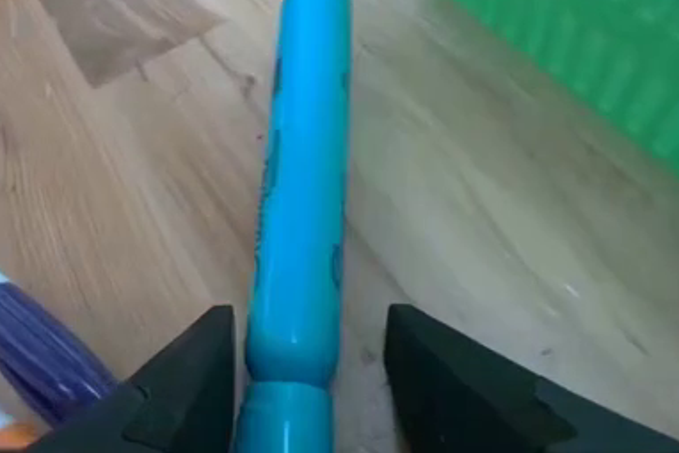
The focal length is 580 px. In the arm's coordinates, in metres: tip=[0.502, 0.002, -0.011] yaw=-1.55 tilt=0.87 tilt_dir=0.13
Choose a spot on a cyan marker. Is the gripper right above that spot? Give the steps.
Cyan marker: pixel (292, 206)
Spot straight below the gripper: (311, 322)
Gap right in the image ≈ -0.003 m
Gap up in the image ≈ 0.018 m
Image right, in the arm's axes = (cos(yaw), sin(yaw)) = (cos(-1.55), sin(-1.55)) = (0.021, -1.000)
Image up, in the arm's axes = (-sin(yaw), cos(yaw)) = (1.000, 0.021)
Move = gap right × image right + gap up × image up = -0.003 × (0.021, -1.000) + 0.018 × (1.000, 0.021) = (0.018, 0.003) m
Goal = tip + move = (0.502, 0.002) + (0.018, 0.003) = (0.520, 0.005) m
Distance to move = √(0.018² + 0.003²) = 0.018 m
Lined up (within 0.02 m)? 0.018 < 0.02, so yes
